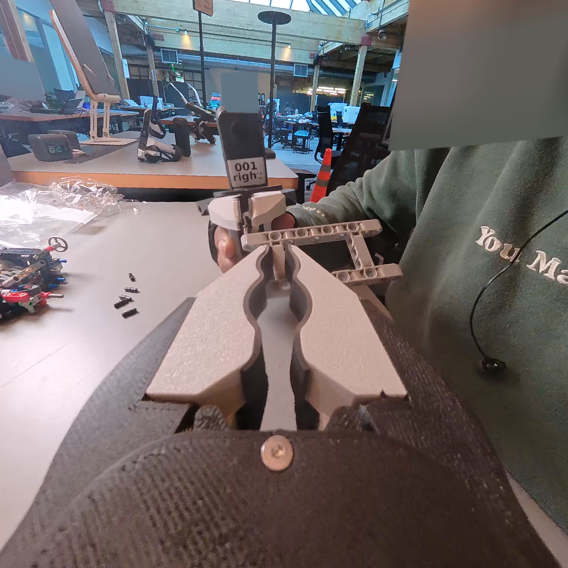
(1) Along the viewing direction, how far away is the point at x=103, y=469, in m?
Solution: 0.052m
(2) What's the distance from my viewpoint to the grey table at x=67, y=367, in m?
Solution: 0.246m
(3) I want to know how far the part-built Lego car chassis at x=9, y=285 is from the camera. Give it in m.
Solution: 0.291m
(4) Estimate the camera's range to the point at x=233, y=212. Give it in m.
Solution: 0.165m
(5) how far away is the point at x=359, y=319 from the camera in this shot
Give it in m.
Solution: 0.088m
(6) In this picture, how far from the camera is the point at x=495, y=207, in m?
Solution: 0.220m
(7) Find the depth of the point at x=538, y=260. Give it in m.
Solution: 0.192m
(8) How far does the camera sit from the point at x=224, y=249, in m?
Solution: 0.202m
